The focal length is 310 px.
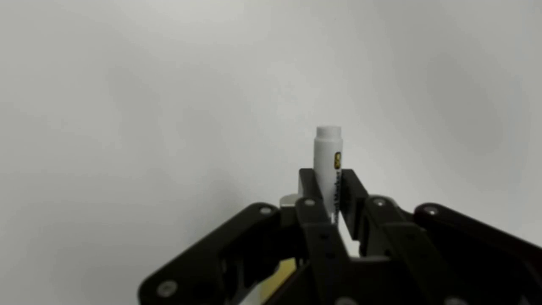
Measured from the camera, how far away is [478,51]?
39.2cm

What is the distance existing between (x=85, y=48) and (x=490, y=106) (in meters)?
0.473

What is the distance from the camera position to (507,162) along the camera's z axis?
0.393 m

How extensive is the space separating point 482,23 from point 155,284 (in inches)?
18.67

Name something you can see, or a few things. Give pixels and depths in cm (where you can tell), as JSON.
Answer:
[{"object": "cup", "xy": [277, 278]}, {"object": "barrel", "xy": [327, 154], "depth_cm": 15.8}]

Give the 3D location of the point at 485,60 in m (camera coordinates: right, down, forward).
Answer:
(0.269, -0.118, 0.393)

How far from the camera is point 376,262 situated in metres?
0.096

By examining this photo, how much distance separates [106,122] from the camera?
31.5 cm

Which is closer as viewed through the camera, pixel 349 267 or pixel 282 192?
pixel 349 267

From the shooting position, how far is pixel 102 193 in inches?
12.27

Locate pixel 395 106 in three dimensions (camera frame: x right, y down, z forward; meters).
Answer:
(0.146, -0.056, 0.370)

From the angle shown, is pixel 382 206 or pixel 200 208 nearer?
pixel 382 206

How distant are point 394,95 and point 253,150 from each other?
0.181m

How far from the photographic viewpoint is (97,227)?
12.19 inches

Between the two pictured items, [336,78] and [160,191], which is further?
[336,78]

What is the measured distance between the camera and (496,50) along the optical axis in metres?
0.396

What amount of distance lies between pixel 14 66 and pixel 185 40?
165 millimetres

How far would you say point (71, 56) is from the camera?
31.2 cm
